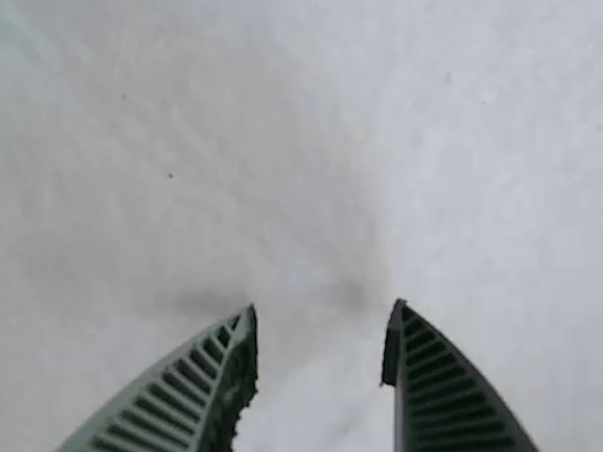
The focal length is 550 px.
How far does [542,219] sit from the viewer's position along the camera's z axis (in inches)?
5.77

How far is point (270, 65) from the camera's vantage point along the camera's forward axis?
0.135 m

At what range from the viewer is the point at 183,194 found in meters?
0.137

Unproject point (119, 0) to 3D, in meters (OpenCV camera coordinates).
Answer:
(-0.043, -0.053, 0.129)

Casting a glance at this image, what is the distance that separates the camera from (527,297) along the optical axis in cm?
14.9

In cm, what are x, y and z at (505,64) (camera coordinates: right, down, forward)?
(5.1, -4.0, 14.0)

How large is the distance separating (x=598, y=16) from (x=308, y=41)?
73mm

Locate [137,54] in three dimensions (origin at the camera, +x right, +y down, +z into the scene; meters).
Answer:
(-0.039, -0.041, 0.132)

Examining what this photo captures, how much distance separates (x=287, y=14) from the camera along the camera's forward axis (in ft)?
0.437

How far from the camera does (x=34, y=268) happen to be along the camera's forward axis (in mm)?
137

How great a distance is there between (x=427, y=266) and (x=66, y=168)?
94 millimetres

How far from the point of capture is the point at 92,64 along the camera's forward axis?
0.131 m

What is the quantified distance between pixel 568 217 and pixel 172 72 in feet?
0.353

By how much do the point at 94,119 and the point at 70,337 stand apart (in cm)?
5.6

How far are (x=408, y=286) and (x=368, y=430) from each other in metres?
0.040

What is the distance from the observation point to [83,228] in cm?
13.7

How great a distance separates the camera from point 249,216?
14.0 centimetres
